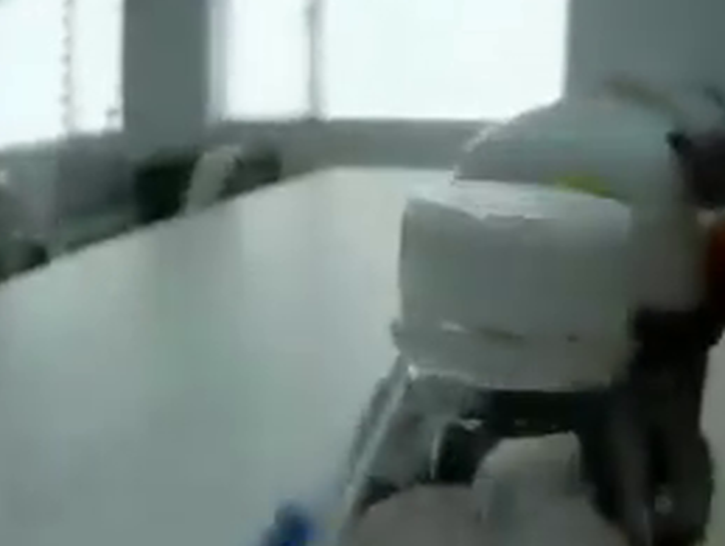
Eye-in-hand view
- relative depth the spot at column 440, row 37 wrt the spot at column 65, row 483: 211 centimetres
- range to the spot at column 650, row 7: 209 centimetres
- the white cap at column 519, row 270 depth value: 6 centimetres
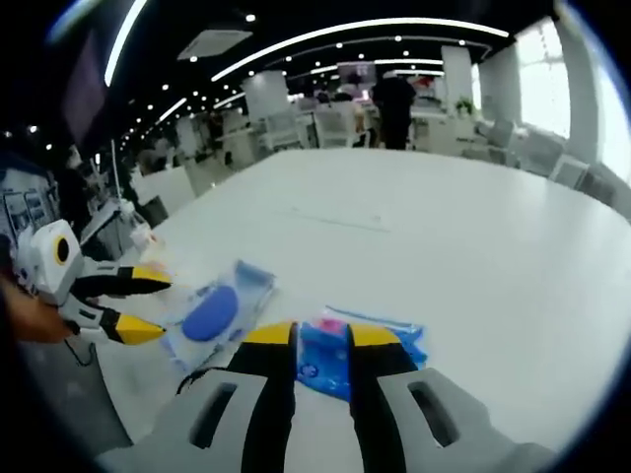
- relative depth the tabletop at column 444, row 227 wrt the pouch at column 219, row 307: 9 centimetres
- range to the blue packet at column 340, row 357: 19 centimetres
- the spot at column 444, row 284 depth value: 26 centimetres
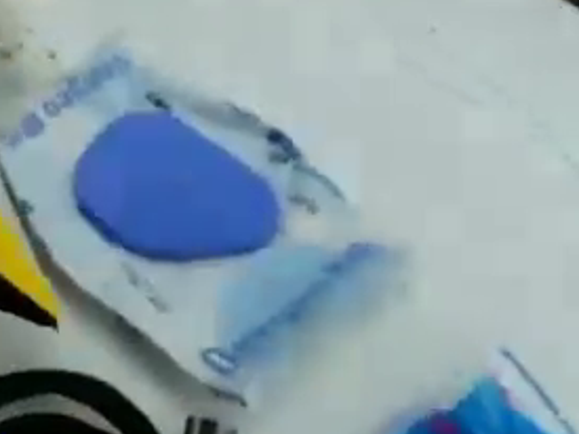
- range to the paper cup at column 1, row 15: 22 centimetres
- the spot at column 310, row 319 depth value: 15 centimetres
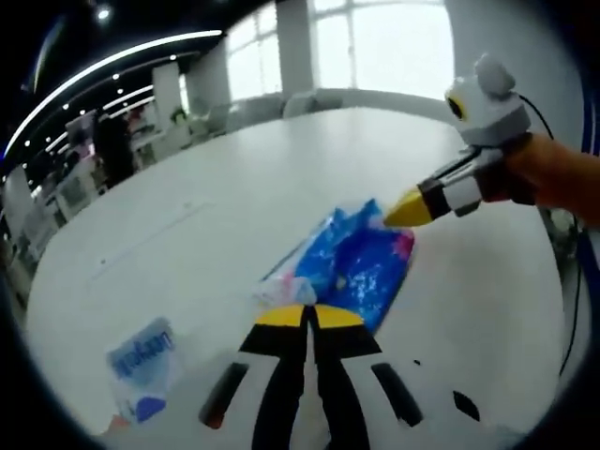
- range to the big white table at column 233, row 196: 32 centimetres
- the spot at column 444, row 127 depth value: 93 centimetres
